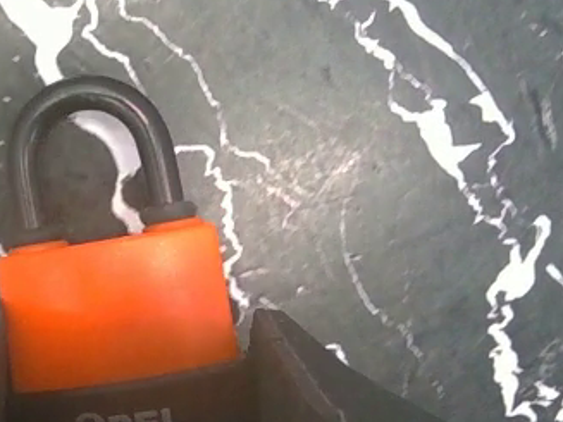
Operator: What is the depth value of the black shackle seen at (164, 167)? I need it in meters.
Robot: 0.144 meters
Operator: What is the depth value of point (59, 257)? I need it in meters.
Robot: 0.127 meters
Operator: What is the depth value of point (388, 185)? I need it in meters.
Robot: 0.171 meters
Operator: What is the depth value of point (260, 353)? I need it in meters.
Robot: 0.130 meters
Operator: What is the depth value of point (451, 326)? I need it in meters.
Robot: 0.183 meters
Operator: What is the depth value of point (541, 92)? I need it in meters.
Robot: 0.179 meters
